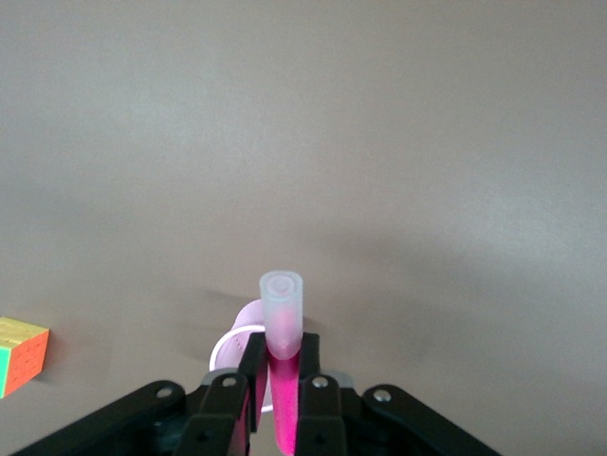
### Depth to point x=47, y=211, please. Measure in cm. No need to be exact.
44 centimetres

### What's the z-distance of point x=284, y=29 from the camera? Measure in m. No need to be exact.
0.41 metres

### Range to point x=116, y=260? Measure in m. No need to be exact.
0.45 metres

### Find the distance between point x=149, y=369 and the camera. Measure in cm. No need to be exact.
46 centimetres

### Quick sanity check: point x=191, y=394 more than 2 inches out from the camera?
Yes

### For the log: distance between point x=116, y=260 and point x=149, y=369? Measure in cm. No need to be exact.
14 centimetres

